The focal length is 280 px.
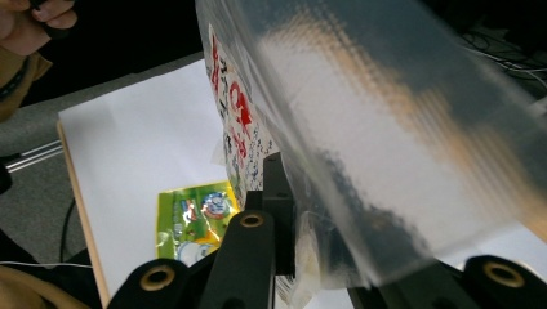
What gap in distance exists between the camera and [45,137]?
1316 millimetres

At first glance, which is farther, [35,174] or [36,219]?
[35,174]

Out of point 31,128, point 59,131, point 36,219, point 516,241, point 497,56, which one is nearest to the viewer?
point 516,241

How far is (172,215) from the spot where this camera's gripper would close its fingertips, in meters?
0.300

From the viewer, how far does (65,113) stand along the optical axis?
495 mm

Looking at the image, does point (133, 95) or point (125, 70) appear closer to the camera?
point (133, 95)

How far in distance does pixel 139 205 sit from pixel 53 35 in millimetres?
229

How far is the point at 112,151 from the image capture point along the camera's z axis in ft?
1.482

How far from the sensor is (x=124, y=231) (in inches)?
14.94

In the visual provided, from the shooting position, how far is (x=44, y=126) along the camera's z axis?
135.1cm

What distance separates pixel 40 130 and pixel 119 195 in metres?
1.300

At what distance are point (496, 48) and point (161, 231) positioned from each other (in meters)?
2.111

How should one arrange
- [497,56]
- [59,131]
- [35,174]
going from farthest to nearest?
1. [497,56]
2. [35,174]
3. [59,131]

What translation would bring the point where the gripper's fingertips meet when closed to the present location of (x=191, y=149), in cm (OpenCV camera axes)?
(-14.1, -1.4, 34.1)

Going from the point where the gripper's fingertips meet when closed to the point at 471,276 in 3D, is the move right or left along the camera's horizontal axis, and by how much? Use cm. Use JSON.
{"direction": "right", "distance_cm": 3.0}

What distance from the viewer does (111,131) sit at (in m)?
0.474

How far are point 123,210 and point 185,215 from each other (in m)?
0.102

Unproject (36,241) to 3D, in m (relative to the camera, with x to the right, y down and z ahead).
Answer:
(-0.890, 0.328, 1.048)

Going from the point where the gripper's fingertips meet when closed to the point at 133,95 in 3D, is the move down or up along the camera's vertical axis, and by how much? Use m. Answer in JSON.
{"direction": "up", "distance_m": 0.116}

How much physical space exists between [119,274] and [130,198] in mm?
104

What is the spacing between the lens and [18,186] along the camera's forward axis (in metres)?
1.171

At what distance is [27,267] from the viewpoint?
1.456ft

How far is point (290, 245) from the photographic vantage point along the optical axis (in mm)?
84

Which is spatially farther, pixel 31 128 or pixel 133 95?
pixel 31 128

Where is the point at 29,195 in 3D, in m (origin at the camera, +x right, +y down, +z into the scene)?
(-1.009, 0.168, 1.150)

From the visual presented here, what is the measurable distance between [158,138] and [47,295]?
25.6 cm

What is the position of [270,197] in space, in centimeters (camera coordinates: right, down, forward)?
(-0.1, 1.3, 8.1)
